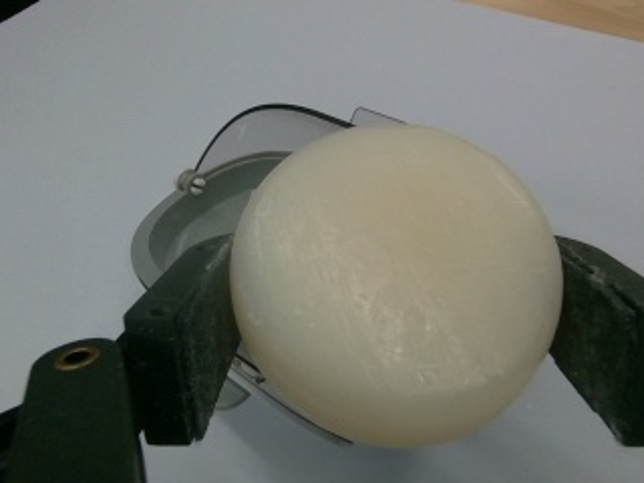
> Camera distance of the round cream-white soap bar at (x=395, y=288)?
7.6 centimeters
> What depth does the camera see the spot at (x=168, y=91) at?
29.4 centimeters
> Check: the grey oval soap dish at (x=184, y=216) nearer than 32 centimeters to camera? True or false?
True
